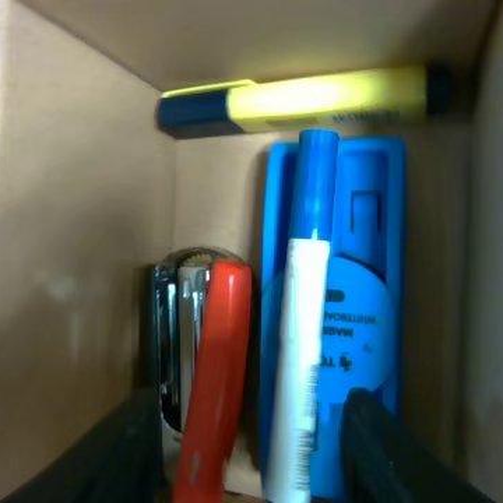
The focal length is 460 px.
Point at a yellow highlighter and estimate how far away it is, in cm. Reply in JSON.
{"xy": [387, 95], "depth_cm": 16.6}
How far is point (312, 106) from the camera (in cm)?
17.3
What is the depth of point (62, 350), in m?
0.16
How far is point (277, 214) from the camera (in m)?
0.18
